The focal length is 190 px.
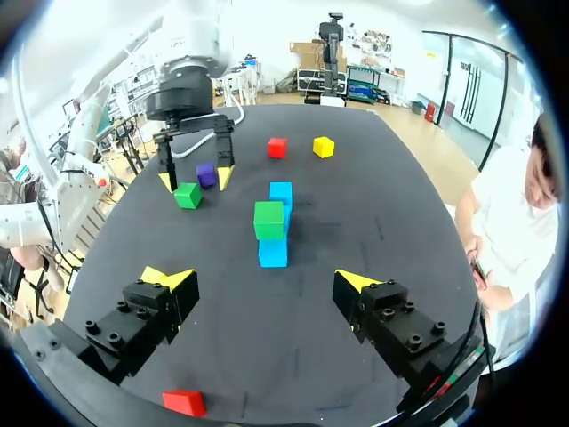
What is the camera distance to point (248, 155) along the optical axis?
14.87 inches

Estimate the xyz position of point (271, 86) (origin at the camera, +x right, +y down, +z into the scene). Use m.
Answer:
(-0.016, -2.576, 3.450)

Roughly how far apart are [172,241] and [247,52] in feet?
14.028

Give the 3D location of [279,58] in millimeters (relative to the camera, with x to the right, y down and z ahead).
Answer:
(152, -3103, 3026)

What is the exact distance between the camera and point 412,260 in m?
0.196

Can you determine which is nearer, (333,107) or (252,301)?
(252,301)

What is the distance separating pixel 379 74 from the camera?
287.6 cm

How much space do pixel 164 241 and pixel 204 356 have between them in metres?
0.170

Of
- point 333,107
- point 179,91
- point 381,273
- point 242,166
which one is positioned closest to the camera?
point 179,91

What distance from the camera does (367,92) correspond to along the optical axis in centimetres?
314.1

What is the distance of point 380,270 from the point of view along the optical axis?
0.194 metres

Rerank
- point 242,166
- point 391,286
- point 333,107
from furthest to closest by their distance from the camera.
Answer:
point 333,107
point 242,166
point 391,286

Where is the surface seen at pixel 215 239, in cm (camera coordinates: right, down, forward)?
(-7.6, 4.4, 24.1)

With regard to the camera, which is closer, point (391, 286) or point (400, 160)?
point (391, 286)

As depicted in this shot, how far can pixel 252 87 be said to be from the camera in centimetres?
282.3

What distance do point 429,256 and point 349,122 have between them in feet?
1.438

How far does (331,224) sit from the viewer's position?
0.812 ft

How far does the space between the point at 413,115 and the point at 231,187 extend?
4671 millimetres

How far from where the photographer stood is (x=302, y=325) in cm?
16.2

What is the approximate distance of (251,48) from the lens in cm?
288.4

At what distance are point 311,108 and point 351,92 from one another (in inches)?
146.47

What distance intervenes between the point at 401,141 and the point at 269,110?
421 mm

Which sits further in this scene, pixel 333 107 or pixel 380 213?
pixel 333 107
